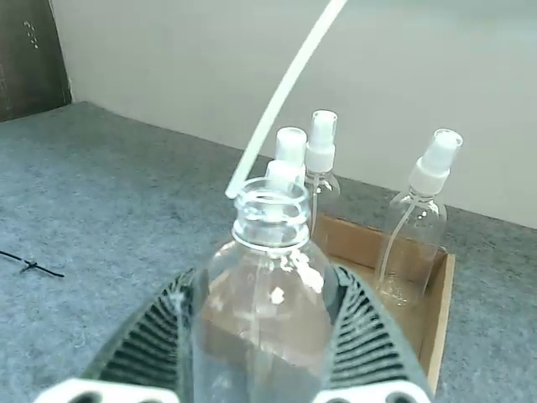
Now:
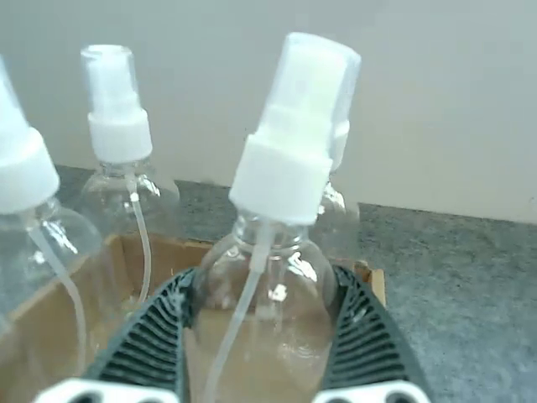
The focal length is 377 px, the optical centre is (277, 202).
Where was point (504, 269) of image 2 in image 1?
out of view
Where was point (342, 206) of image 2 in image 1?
[437, 212]
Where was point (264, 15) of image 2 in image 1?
[395, 58]
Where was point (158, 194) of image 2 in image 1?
[330, 190]
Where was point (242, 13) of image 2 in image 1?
[378, 55]
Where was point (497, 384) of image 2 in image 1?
[519, 336]
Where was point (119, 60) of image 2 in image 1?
[330, 122]
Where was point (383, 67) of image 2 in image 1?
[483, 106]
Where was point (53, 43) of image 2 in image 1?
[232, 58]
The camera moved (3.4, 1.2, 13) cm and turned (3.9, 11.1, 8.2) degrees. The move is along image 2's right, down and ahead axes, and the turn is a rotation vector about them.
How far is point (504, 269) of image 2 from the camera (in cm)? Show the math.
Match in image 1: out of view, so can't triangulate
Estimated depth ≈ 26.1 cm
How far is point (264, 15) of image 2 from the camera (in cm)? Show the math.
Match in image 1: (395, 58)
Lens distortion: small
With the camera's turn undone = (395, 58) rotated by (-3.9, -11.1, -8.2) degrees = (298, 82)
Disparity in y = 82 − 15 = 67 px
Pixels from centre = 82 − 202 = -120 px
Depth = (focal length × move down − pixels from centre × move ahead) ÷ disparity = (377 × 1.2 − (-120) × 13) ÷ 67 = (452.4 − (-1560)) ÷ 67 = 2012.4 ÷ 67 = 30.0 cm
